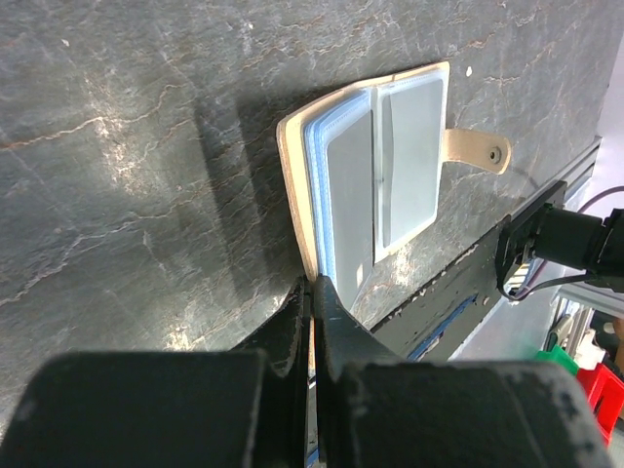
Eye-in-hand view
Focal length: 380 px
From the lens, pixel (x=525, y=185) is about 40.9 cm away.
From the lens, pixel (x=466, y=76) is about 24.9 cm away.
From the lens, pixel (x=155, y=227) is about 12.8 cm away.
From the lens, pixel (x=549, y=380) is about 3.2 cm away.
